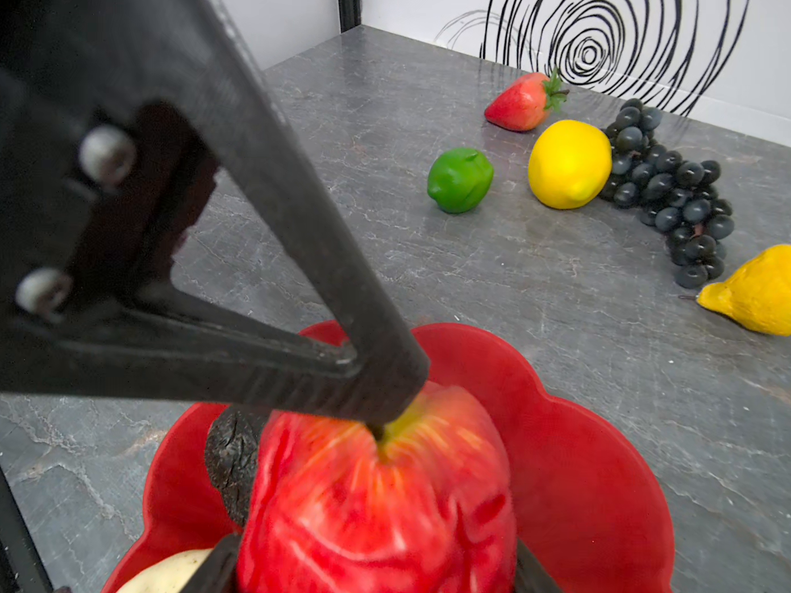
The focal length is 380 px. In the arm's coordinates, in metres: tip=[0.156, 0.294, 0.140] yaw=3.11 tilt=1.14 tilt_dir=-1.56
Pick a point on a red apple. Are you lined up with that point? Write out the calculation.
Red apple: pixel (375, 526)
Where the gripper would land, going straight down: (361, 551)
Gap right in the picture ≈ 0.005 m
Gap up in the picture ≈ -0.004 m
Picture right, in the arm's axes = (cos(yaw), sin(yaw)) = (cos(3.11), sin(3.11)) = (-1.000, 0.032)
Picture up, in the arm's axes = (-sin(yaw), cos(yaw)) = (-0.032, -1.000)
Move = gap right · picture right + gap up · picture up = 0.005 · (-1.000, 0.032) + (-0.004) · (-0.032, -1.000) = (-0.005, 0.004) m
Goal = tip + move = (0.156, 0.294) + (-0.005, 0.004) = (0.151, 0.298) m
Length of the move = √((-0.005)² + 0.004²) = 0.006 m
Lined up (within 0.02 m)? 0.006 < 0.02, so yes
